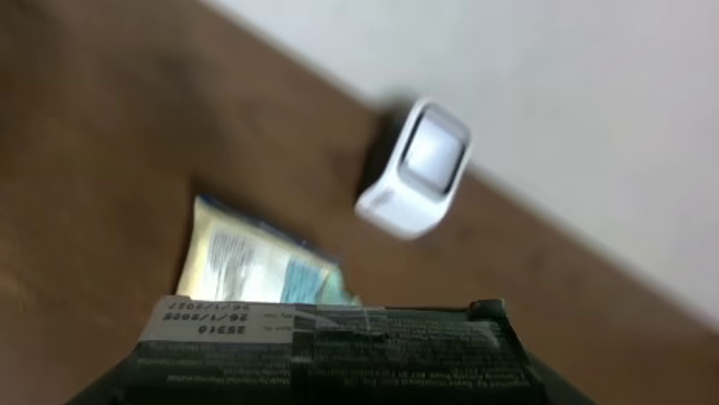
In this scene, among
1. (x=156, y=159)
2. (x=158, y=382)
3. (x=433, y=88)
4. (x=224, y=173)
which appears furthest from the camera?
(x=433, y=88)

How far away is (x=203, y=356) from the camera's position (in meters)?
0.075

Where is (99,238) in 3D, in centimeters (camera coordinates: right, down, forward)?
(-20.6, 2.9, 38.1)

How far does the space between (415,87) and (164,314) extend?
1.757 ft

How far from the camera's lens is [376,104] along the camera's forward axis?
62.1 cm

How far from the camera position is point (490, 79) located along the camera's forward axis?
561 mm

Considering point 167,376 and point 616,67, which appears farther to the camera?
point 616,67

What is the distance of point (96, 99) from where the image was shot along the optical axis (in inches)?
16.32

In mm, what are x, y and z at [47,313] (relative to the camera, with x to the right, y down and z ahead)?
(-226, 80, 344)

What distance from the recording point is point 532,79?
55.2 centimetres

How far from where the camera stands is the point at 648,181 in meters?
0.668

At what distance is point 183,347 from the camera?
76 mm

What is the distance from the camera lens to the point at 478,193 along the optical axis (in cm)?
68.6

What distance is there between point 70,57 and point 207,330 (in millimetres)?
427

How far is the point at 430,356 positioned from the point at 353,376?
13mm

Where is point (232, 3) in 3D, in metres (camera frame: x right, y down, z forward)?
(-0.135, -0.212, 0.522)

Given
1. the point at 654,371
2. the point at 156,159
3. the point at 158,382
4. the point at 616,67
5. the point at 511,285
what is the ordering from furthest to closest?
the point at 654,371 > the point at 511,285 > the point at 616,67 > the point at 156,159 > the point at 158,382

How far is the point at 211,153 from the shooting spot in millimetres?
464

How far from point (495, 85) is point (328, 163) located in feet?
0.668

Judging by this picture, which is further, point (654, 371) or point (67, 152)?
point (654, 371)

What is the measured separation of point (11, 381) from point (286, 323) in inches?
13.35

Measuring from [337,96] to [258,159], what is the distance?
145mm

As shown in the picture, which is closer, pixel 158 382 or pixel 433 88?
pixel 158 382
